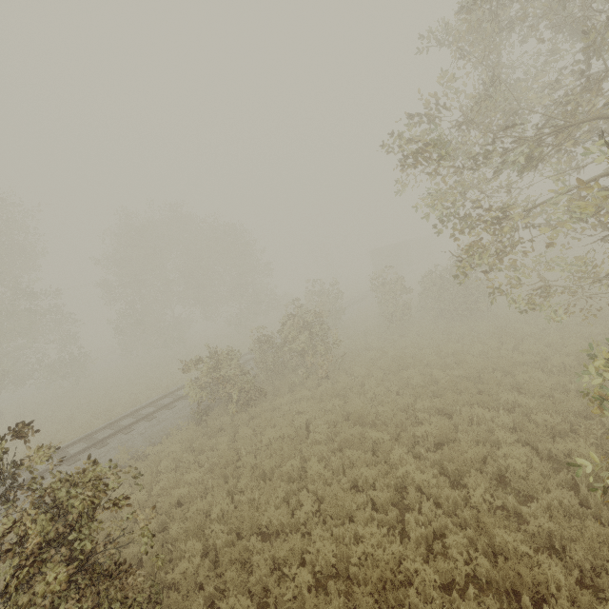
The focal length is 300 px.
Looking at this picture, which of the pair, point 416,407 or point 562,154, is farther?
point 416,407

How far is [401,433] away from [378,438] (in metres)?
0.80

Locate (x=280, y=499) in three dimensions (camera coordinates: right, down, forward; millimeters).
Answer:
(-621, 4983, 7797)

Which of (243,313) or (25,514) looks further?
(243,313)

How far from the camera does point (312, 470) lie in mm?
8602

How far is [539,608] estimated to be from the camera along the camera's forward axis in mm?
4621

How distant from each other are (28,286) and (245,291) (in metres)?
16.4

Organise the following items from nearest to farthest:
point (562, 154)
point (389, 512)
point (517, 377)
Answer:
point (389, 512) → point (562, 154) → point (517, 377)

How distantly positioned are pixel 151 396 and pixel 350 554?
646 inches

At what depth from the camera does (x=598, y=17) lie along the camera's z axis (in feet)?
24.1

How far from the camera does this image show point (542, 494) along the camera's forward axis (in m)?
6.29

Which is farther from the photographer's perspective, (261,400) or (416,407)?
(261,400)

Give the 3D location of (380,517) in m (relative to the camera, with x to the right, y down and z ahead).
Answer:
(1.64, 4.62, 6.61)

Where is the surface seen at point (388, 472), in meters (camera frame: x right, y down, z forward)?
(2.19, 4.37, 7.93)

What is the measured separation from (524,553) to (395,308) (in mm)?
14807

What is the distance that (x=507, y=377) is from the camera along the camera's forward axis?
10.7m

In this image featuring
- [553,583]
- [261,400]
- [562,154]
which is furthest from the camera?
[261,400]

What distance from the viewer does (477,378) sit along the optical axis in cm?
1136

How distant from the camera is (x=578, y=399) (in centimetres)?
845

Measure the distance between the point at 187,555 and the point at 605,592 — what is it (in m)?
7.09

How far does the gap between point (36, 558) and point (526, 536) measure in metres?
7.55

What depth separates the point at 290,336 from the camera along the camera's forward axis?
15.0m
